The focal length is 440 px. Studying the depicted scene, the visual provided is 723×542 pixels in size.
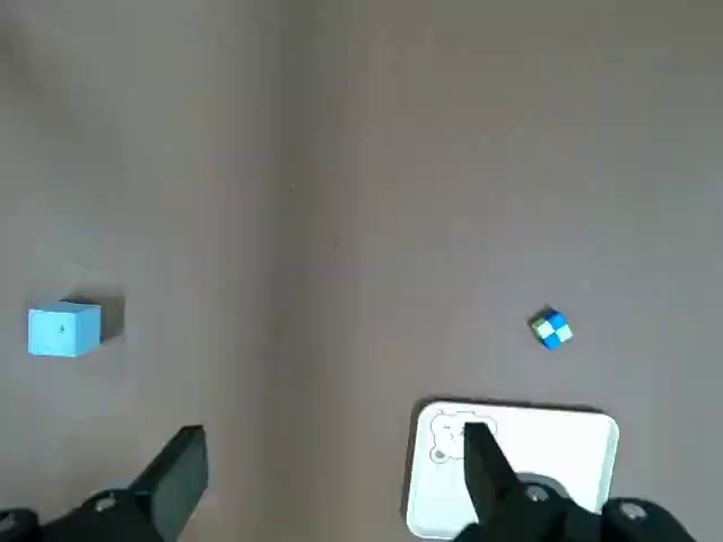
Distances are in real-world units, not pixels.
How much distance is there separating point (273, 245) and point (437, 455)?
394 millimetres

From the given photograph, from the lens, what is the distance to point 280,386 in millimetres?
635

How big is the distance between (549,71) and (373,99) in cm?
24.2

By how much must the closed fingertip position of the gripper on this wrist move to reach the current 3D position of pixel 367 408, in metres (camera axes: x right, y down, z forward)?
(0.015, 0.144, 0.487)

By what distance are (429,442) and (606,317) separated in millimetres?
317

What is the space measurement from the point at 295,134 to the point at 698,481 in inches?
31.37

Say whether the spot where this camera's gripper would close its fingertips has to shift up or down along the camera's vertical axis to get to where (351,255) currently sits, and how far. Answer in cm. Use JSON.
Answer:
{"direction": "up", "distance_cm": 7.9}

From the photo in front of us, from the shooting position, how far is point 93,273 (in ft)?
1.993

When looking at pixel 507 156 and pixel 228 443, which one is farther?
pixel 228 443

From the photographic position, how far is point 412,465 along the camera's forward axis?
2.148ft

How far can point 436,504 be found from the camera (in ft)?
2.178

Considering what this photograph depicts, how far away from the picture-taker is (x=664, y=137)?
604 mm

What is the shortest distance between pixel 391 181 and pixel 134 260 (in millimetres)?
373

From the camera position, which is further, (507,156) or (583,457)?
(583,457)

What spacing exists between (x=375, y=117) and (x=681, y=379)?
0.594 meters

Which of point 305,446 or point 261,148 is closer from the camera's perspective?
point 261,148

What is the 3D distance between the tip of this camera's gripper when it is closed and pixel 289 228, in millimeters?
475

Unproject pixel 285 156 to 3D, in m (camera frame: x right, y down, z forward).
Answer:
(-0.106, -0.158, 0.594)

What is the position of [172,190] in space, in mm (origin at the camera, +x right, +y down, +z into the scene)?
(-261, -113, 595)

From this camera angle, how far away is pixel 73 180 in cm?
59.0

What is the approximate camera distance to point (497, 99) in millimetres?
591

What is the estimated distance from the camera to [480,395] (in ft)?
2.115

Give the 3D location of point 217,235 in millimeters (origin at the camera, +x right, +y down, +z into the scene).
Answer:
(-201, -52, 605)

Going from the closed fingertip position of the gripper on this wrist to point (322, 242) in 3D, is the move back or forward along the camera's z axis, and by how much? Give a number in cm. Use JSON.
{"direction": "forward", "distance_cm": 45.4}

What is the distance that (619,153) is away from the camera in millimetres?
605
